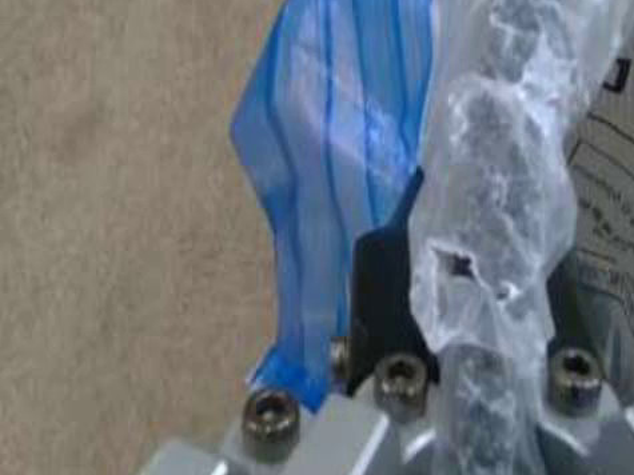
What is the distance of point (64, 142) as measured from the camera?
1.588 ft

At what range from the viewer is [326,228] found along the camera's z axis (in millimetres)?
170

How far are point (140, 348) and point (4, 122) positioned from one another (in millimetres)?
167

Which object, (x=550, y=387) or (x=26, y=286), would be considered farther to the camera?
(x=26, y=286)

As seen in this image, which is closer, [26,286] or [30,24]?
[26,286]

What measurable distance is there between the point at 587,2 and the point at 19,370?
0.42m

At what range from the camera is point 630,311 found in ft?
0.88

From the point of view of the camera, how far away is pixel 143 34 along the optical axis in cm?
51.0

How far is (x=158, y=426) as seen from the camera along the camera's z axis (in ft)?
1.41

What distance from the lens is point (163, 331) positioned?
1.458 feet

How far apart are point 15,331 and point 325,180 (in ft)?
1.14

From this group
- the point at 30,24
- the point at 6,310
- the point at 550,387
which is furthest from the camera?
the point at 30,24

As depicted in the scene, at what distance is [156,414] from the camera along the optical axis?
43.0cm

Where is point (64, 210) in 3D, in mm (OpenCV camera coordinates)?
(-172, -15, 469)

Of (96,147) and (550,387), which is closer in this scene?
(550,387)

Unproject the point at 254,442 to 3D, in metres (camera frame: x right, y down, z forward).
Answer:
(-0.009, 0.023, 0.098)

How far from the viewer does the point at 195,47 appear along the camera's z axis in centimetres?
50.7

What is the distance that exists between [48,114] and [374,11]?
0.40 metres

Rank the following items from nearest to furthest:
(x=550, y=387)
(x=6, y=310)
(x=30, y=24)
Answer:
(x=550, y=387)
(x=6, y=310)
(x=30, y=24)

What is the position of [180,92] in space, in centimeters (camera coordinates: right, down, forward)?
(-9.9, -8.1, 49.5)

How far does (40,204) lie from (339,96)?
36.6 centimetres

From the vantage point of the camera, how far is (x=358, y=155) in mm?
158
